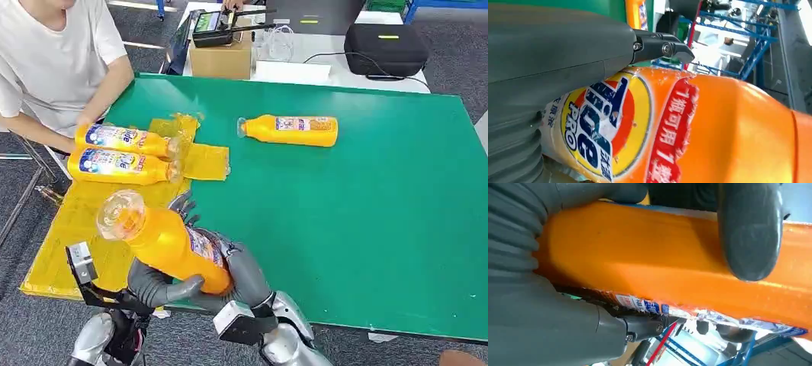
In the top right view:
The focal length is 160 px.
Find the depth of the spot at pixel (634, 24). Use mm.
Approximately 555 millimetres.
